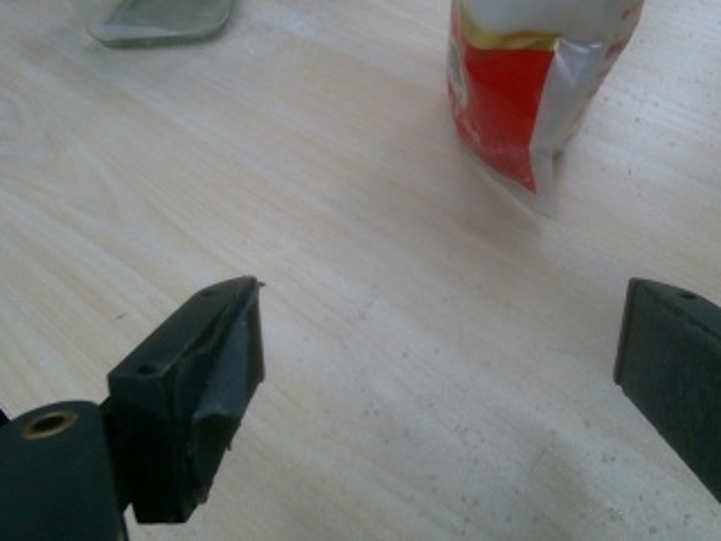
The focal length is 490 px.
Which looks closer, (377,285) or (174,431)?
(174,431)

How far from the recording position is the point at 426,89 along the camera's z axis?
0.214 metres

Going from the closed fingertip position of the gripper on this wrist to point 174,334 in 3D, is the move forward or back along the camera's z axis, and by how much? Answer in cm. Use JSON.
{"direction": "back", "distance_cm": 3.7}

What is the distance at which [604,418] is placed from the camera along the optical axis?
4.94 inches

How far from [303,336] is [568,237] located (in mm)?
93

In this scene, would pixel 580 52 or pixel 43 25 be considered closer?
pixel 580 52

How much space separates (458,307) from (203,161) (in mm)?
120

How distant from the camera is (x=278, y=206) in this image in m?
0.182

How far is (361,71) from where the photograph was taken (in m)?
0.227

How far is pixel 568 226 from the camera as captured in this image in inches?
6.41

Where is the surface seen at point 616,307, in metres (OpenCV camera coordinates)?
(0.078, 0.011, 0.144)

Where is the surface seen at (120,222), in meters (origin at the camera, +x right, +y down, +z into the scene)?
(-0.088, -0.018, 0.186)

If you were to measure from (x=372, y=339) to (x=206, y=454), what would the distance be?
78 mm

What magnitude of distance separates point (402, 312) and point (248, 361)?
0.068m

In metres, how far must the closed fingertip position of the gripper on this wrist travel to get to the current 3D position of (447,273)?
0.047

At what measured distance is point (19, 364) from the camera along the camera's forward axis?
0.508ft

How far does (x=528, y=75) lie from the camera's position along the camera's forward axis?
127 millimetres

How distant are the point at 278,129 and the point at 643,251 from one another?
148 millimetres

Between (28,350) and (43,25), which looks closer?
(28,350)

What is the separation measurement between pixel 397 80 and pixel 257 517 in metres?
0.182

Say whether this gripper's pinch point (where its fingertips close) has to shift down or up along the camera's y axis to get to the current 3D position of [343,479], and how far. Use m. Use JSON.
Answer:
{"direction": "down", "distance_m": 0.046}

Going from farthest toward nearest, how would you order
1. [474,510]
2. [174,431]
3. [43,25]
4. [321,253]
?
[43,25], [321,253], [474,510], [174,431]

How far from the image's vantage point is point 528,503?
11.6 centimetres

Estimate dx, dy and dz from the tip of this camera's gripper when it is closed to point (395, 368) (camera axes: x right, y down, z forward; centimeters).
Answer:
(-0.6, 2.2, 2.9)

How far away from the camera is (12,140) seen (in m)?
0.223

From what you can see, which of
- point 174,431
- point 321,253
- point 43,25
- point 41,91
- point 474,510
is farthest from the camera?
point 43,25

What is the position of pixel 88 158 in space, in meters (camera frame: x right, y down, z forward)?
(-0.112, -0.046, 0.209)
